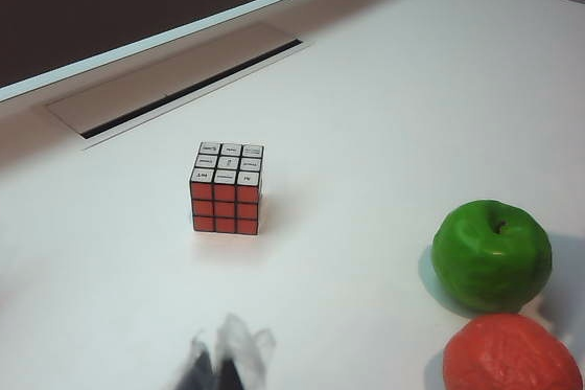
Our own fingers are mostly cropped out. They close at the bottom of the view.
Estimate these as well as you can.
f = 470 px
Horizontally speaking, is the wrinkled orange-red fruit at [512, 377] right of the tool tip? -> Yes
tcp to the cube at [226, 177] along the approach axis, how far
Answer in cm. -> 27.5 centimeters
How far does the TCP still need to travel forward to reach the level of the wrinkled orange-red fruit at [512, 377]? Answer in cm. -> 10.9 centimeters
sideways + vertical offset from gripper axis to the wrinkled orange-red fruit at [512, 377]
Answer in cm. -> 14.3 centimeters right and 13.5 centimeters down
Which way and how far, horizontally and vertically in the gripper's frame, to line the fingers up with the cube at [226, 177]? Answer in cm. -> 2.1 centimeters left and 10.4 centimeters down
